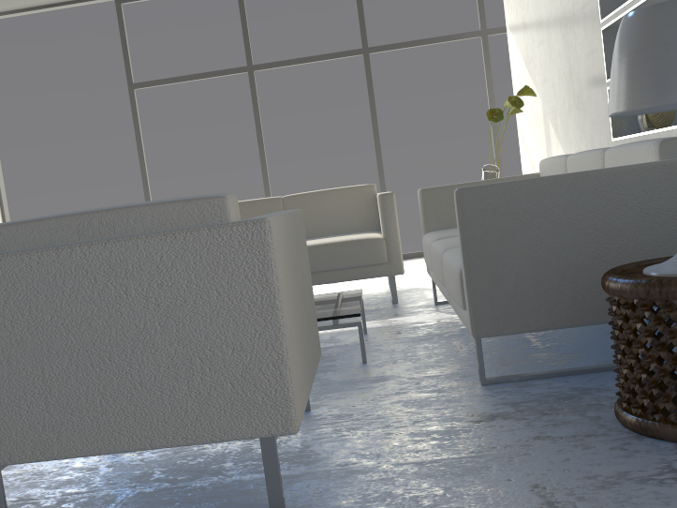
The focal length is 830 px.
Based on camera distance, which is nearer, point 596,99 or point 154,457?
point 154,457

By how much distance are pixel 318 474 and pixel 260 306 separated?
1.55 ft

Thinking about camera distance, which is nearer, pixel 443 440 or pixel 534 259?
pixel 443 440

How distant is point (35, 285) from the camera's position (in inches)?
65.0

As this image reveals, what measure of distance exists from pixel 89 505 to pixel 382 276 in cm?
275

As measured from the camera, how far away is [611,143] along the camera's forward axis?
370 centimetres

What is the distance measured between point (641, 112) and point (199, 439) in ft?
4.27

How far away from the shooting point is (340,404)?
2.48 meters

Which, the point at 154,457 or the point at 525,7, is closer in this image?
the point at 154,457

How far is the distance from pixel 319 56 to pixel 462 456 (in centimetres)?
543

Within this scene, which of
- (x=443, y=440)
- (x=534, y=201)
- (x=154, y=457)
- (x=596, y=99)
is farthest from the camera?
(x=596, y=99)

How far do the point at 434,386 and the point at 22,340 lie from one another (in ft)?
4.31

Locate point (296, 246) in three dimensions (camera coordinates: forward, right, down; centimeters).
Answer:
(209, -11, -2)

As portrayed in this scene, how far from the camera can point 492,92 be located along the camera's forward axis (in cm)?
684

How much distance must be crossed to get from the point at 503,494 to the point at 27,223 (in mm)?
1111

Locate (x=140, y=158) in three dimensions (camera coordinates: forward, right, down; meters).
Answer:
(6.99, -1.68, -0.81)

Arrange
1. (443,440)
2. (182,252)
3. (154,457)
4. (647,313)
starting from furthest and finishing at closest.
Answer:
(154,457), (443,440), (647,313), (182,252)

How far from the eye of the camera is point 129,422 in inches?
65.6

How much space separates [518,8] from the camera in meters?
5.33

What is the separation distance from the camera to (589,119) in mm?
4008

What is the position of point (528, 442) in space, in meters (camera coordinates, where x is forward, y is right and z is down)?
(1.92, 0.44, 0.43)

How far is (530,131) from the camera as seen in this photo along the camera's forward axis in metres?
5.42

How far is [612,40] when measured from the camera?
3.63 metres
